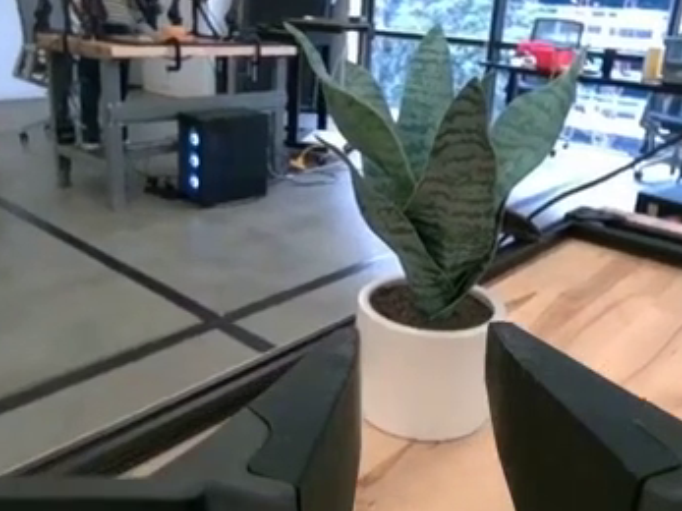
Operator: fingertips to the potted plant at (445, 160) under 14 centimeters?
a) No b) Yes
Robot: a) No
